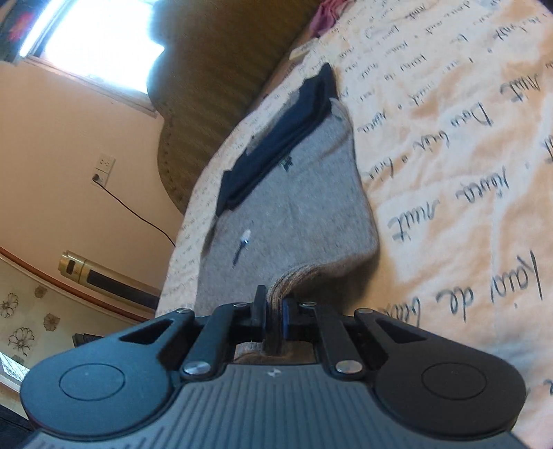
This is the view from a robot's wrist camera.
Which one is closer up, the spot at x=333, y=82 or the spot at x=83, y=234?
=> The spot at x=333, y=82.
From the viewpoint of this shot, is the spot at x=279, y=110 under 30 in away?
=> Yes.
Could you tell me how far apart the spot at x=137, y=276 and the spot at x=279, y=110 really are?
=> 43.1 in.
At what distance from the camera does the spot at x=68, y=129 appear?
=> 37.3 in.
